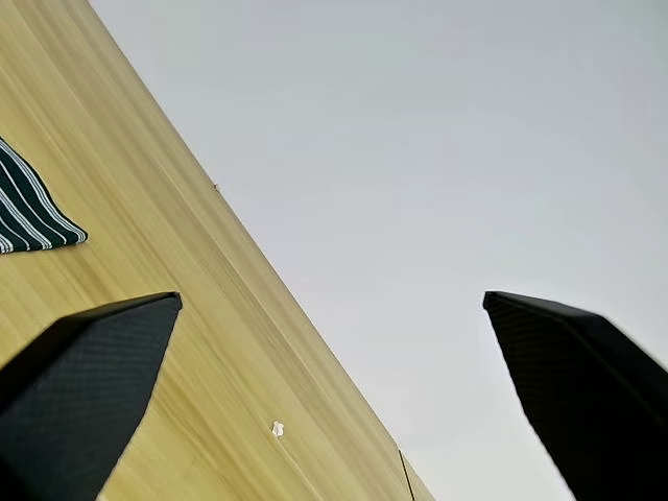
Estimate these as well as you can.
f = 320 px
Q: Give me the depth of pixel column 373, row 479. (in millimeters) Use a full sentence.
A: From the lens, pixel column 373, row 479 is about 572 mm away.
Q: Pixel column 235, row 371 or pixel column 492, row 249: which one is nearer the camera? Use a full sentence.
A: Of pixel column 235, row 371 and pixel column 492, row 249, the lower depth value goes to pixel column 235, row 371.
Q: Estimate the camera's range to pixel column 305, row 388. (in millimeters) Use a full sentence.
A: Relative to the camera, pixel column 305, row 388 sits at a depth of 543 mm.
